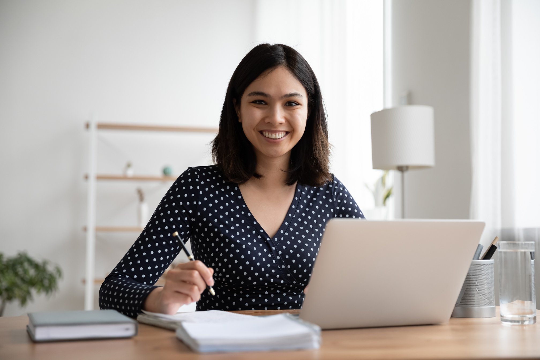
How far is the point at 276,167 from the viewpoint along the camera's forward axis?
5.21 ft

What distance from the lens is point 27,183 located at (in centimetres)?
405

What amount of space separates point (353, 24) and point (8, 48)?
271cm

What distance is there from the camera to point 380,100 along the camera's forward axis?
3482mm

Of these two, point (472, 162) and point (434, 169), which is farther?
point (434, 169)

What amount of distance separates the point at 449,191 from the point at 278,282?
168 centimetres

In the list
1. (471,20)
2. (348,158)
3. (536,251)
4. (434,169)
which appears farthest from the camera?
(348,158)

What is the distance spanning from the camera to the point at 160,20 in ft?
14.3

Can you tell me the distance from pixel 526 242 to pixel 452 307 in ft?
0.63

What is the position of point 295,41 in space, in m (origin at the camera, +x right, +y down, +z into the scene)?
(0.19, -1.04, 3.87)

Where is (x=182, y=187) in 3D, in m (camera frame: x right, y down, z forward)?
(-0.24, 0.02, 1.43)

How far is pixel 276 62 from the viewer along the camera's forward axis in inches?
57.9

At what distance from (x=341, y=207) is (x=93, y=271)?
3002 mm

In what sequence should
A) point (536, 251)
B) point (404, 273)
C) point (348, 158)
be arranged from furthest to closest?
point (348, 158), point (536, 251), point (404, 273)

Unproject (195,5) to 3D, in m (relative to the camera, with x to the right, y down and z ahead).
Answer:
(-0.64, -1.50, 4.46)

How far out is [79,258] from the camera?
4.07 metres

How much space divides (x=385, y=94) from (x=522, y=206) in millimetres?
1506

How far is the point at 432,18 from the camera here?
2900mm

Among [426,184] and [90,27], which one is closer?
[426,184]

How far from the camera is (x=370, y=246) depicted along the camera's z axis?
2.82ft

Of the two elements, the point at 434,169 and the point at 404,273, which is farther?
the point at 434,169

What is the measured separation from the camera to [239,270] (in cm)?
136

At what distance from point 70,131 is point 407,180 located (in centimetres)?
264
